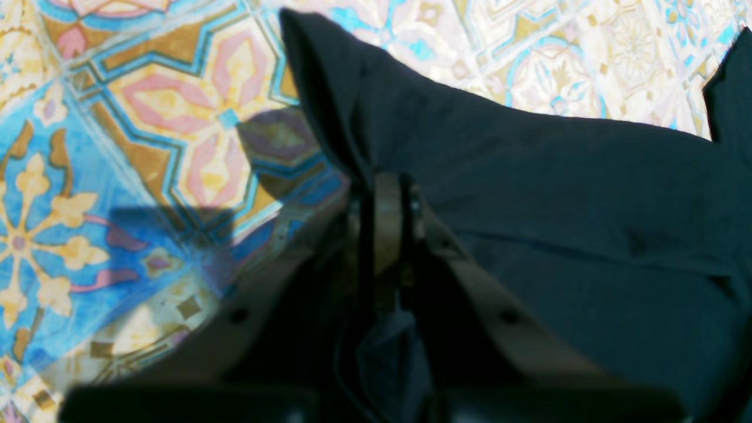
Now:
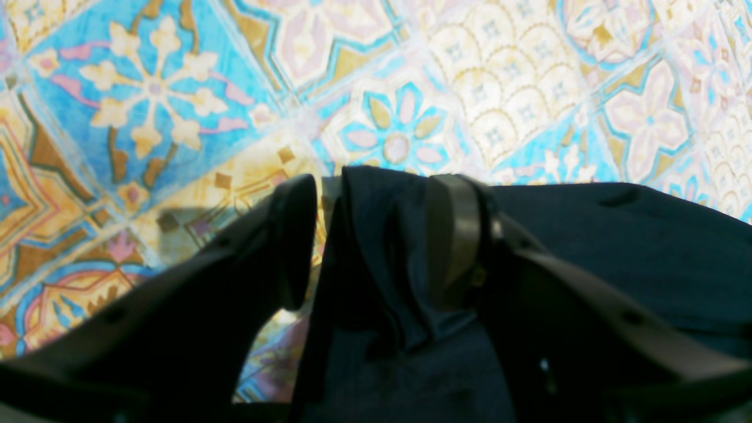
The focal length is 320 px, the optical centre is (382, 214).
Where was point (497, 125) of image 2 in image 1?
hidden
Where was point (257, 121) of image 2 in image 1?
[152, 270]
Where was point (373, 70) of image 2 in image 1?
[301, 196]
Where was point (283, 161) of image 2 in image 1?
[185, 316]
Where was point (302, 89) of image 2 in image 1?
[212, 226]
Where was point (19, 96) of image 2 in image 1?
out of view
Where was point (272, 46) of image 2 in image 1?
[173, 178]
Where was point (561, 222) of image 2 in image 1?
hidden
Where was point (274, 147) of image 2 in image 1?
[172, 301]
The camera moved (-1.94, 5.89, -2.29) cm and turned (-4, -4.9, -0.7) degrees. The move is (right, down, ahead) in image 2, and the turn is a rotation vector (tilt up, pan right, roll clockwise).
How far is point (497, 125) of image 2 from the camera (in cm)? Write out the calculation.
Same point in image 1: hidden, so can't triangulate
Depth ≈ 19.3 cm
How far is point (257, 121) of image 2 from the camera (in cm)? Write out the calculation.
Same point in image 1: (152, 270)
Lens distortion: small
With the camera's turn undone = (152, 270) rotated by (4, 4.9, 0.7) degrees = (193, 242)
Shift in y = 242 − 121 = 121 px
Pixels from centre = 242 − 214 = 28 px
Depth = (focal length × move down − pixels from centre × move ahead) / shift = (320 × 5.89 − 28 × (-2.29)) / 121 = (1884.8 − (-64.12)) / 121 = 1948.92 / 121 = 16.1 cm
